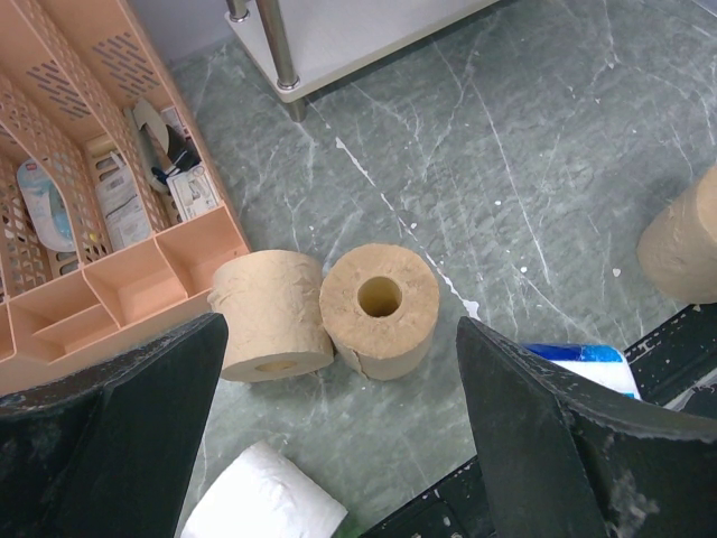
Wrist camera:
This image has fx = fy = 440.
lateral correction for the tan roll @ 264,291: 9.1 centimetres left
the tan roll @ 264,291 distance along gripper axis: 17.1 centimetres
the white roll @ 262,498 left or right of hand: left
